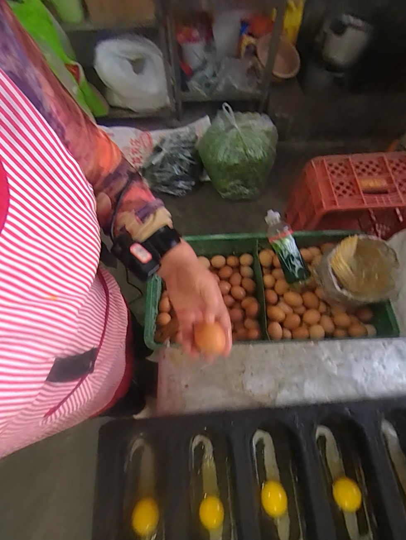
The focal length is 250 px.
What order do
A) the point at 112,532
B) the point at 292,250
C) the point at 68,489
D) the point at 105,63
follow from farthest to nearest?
1. the point at 105,63
2. the point at 68,489
3. the point at 292,250
4. the point at 112,532

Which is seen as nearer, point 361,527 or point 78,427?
point 361,527

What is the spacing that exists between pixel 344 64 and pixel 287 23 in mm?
382

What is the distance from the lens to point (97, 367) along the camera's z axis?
15.25 inches

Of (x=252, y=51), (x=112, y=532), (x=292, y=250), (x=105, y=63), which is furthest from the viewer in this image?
(x=252, y=51)

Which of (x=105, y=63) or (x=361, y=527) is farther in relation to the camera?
(x=105, y=63)

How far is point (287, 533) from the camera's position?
0.345 m

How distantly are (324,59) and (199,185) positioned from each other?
97.5 centimetres

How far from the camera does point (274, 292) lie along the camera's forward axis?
73.1cm

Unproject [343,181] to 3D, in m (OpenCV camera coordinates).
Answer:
(0.397, -0.252, 0.705)

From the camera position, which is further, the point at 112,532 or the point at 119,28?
the point at 119,28

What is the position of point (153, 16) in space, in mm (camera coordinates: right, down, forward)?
(-221, -1133, 1109)

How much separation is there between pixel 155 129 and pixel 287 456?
171.5cm

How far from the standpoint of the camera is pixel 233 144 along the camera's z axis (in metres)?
1.247

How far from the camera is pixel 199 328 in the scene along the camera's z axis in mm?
353

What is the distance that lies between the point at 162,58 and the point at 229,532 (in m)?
1.736

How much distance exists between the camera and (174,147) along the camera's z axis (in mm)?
1318

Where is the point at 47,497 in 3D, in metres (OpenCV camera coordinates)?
(-0.636, 0.935, 1.020)

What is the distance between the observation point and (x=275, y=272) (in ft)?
2.495

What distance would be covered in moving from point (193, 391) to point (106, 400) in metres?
0.286

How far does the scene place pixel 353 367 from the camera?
432mm

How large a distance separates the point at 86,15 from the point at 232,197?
3.394ft

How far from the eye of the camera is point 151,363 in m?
1.113
